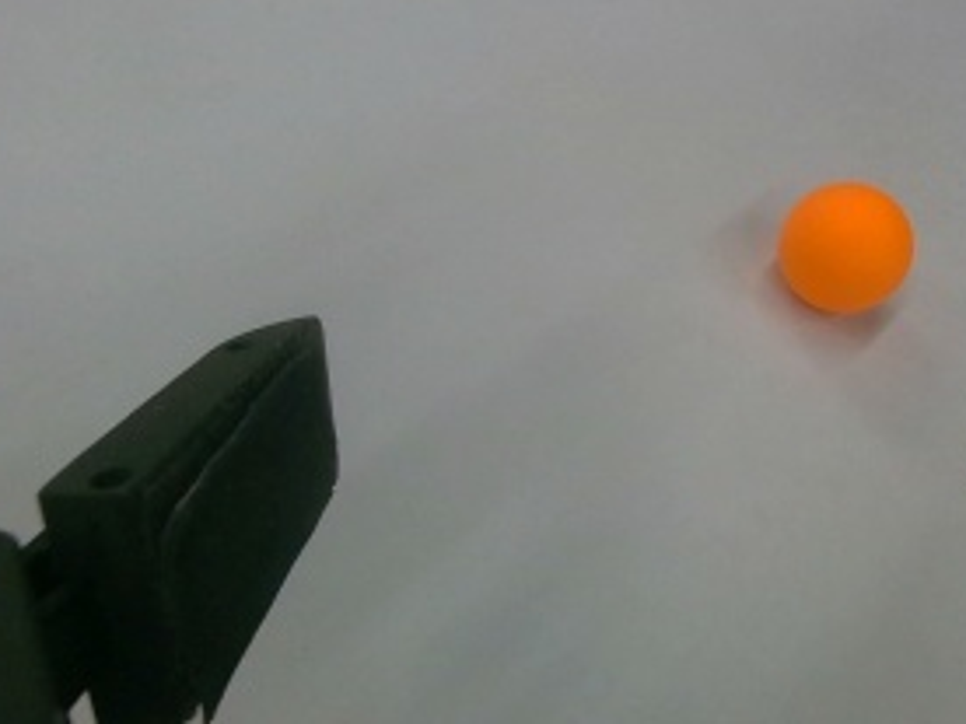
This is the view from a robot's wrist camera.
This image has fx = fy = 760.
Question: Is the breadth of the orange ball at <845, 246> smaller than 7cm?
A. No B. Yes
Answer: B

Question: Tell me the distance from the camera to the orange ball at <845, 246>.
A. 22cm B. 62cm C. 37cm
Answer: A

